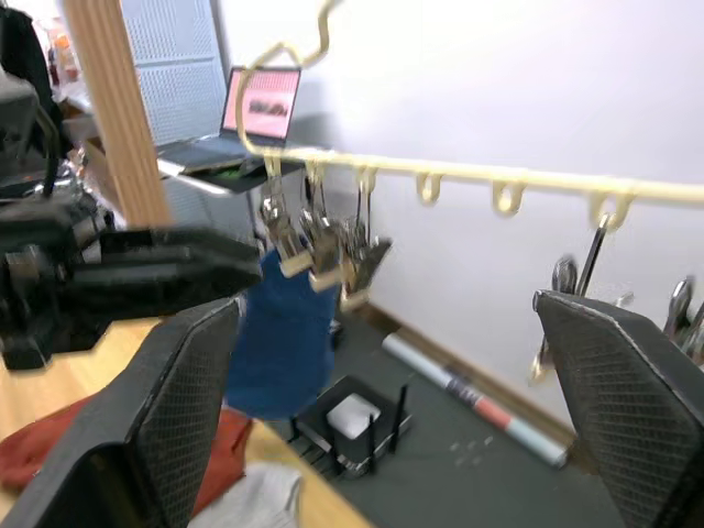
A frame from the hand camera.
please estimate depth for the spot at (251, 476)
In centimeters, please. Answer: roughly 34.2 cm
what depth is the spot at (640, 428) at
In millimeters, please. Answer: roughly 69 mm
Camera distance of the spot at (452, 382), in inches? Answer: roughly 48.3 in
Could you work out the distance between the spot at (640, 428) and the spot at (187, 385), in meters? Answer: roughly 0.075 m
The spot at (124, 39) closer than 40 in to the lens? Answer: yes
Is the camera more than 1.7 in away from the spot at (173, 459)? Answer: yes
